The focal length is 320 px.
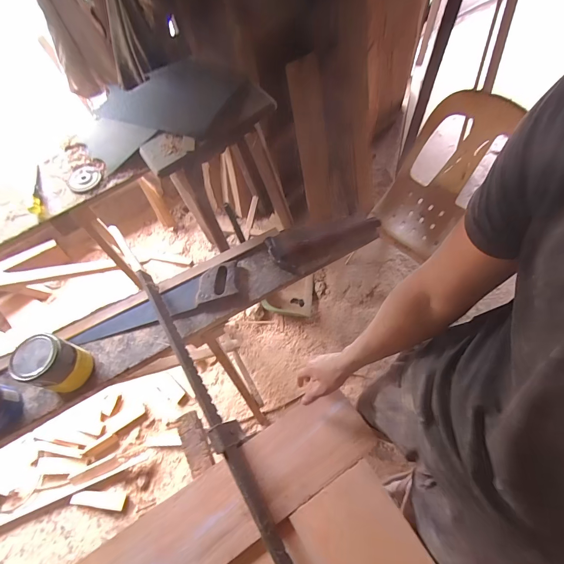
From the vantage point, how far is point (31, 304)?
1578mm

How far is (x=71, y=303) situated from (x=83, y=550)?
3.549 ft

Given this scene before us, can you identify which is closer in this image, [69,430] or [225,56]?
[225,56]

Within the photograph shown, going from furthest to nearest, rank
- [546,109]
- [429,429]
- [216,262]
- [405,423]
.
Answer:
1. [216,262]
2. [405,423]
3. [429,429]
4. [546,109]

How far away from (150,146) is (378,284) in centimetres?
115.4

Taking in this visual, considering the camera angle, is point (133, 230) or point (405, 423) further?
point (133, 230)

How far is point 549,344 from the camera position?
238 mm

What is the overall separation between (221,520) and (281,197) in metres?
1.018

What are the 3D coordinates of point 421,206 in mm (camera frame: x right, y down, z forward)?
(585, -319, 1342)

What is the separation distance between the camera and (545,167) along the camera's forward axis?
218 mm

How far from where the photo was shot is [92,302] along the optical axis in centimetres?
173.6

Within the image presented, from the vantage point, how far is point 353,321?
1494mm

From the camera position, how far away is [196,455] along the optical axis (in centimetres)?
69.1

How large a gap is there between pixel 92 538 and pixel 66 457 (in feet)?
1.005

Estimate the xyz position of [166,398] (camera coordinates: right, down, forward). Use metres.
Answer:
(-0.491, 0.495, 1.352)

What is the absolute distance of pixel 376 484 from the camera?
2.032 feet

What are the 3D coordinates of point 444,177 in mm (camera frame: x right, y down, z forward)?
(651, -417, 1275)

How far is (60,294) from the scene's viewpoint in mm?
1651

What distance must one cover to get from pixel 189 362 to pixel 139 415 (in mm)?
819

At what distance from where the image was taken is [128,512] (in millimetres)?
1187

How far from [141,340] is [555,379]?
0.794 m

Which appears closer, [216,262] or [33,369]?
[33,369]

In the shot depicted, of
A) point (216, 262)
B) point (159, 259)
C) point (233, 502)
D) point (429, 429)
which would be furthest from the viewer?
point (159, 259)
